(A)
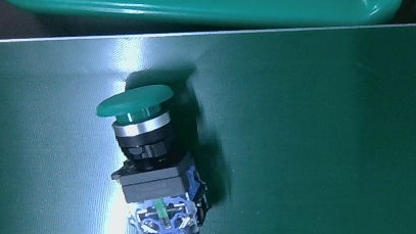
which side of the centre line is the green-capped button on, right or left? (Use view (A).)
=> Left
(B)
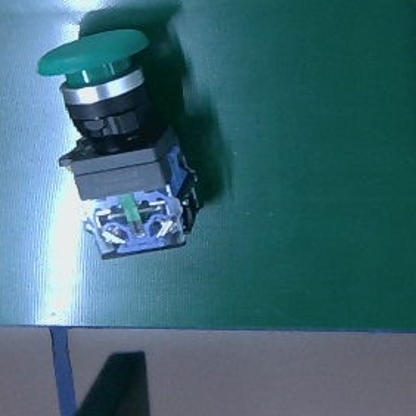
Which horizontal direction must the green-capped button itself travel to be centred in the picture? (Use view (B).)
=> Right
